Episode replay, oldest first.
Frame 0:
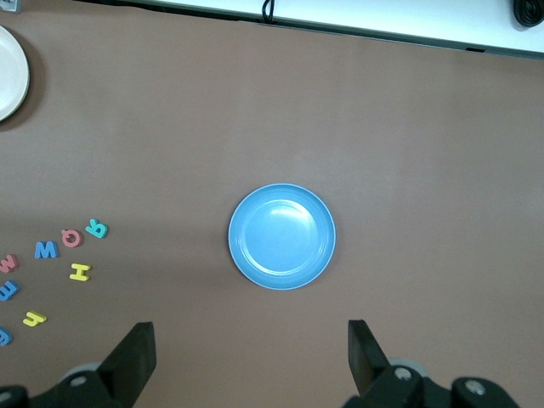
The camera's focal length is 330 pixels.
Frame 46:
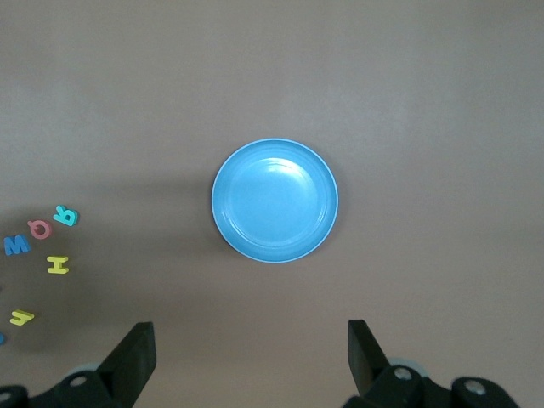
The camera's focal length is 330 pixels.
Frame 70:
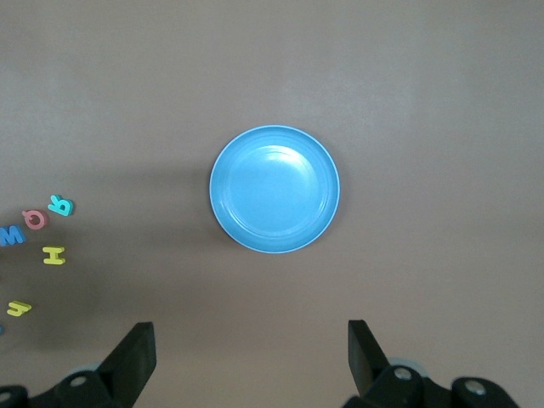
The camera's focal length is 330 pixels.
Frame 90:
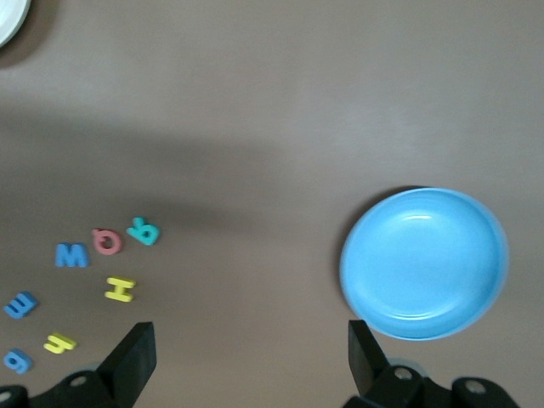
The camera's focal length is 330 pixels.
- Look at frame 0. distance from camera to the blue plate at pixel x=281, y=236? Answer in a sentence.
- The camera is 624 mm from the blue plate at pixel x=281, y=236.
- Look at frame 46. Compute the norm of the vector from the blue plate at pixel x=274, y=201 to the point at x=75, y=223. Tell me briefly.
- ~340 mm
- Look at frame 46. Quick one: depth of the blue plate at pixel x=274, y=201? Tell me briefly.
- Somewhere near 531 mm.
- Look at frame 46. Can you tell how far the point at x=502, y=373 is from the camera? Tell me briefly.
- About 575 mm.
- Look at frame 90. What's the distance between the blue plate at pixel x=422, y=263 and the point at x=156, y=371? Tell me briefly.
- Looks like 391 mm.
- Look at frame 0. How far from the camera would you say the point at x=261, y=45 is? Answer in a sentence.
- That's 631 mm.
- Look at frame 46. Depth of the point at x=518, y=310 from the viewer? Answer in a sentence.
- It's 556 mm away.
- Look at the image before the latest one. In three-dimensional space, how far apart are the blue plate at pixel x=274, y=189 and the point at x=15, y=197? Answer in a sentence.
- They're about 428 mm apart.
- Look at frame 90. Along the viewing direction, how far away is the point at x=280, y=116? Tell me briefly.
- 396 mm.
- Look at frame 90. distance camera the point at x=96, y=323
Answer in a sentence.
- The point at x=96, y=323 sits about 449 mm away.
